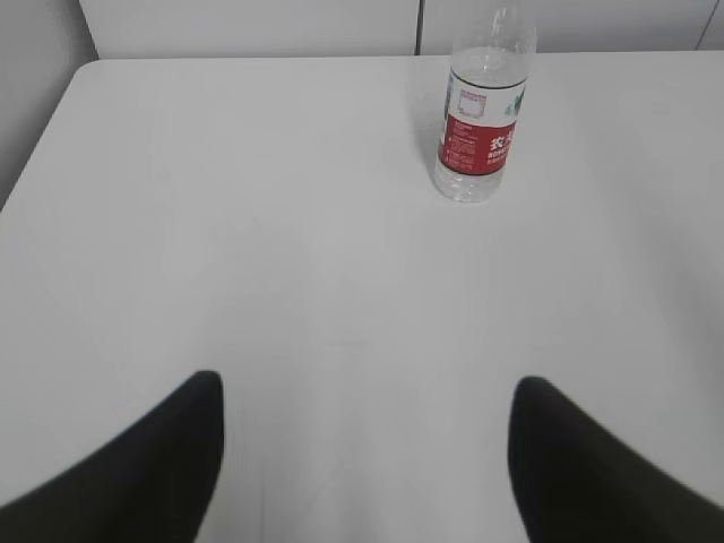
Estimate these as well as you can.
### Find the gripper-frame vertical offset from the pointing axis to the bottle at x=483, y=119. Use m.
0.016 metres up

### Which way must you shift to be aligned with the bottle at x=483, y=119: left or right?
Right

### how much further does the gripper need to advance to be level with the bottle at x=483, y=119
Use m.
About 0.352 metres

